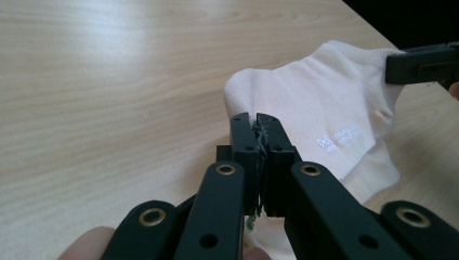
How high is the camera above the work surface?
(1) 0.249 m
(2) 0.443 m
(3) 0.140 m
3
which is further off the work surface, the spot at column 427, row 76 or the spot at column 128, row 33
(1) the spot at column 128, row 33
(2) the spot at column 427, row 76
2
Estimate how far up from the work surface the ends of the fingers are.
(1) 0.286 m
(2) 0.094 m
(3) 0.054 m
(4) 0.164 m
3
